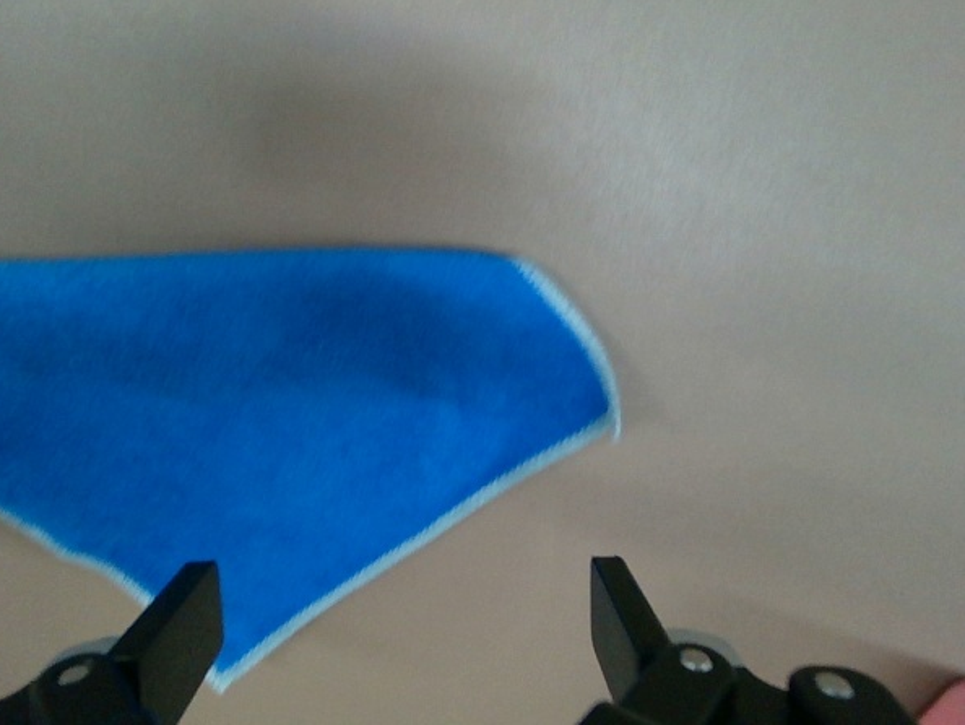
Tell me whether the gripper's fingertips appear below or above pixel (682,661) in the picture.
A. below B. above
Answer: B
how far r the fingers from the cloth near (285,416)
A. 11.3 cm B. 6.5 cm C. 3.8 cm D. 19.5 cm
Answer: A
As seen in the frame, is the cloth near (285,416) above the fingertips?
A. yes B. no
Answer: A
